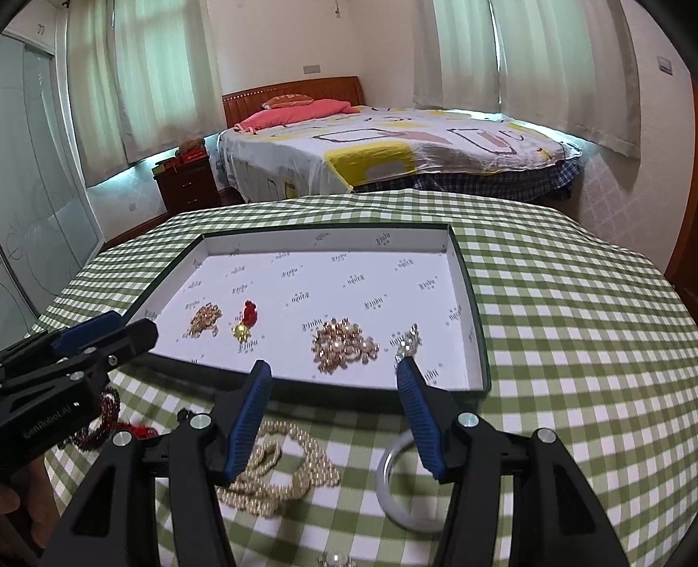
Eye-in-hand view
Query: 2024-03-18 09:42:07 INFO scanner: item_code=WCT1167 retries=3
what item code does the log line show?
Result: WCT1167
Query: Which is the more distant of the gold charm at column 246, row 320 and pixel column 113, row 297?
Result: pixel column 113, row 297
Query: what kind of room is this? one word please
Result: bedroom
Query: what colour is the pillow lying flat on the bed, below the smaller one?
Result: pinkish red
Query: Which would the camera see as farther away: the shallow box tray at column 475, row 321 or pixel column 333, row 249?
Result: pixel column 333, row 249
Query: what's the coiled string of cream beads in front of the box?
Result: it looks like a pearl bead necklace.
